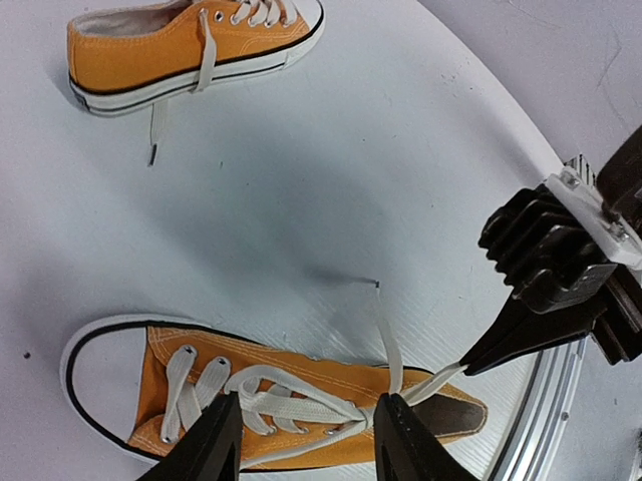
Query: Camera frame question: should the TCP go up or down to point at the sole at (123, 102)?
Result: up
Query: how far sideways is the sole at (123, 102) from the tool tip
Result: 13.5 cm left
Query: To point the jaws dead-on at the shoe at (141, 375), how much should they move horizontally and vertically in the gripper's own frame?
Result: 8.2 cm left / 3.4 cm down
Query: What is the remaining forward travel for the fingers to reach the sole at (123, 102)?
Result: 16.3 cm
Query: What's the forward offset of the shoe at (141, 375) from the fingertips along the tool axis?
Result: 3.5 cm
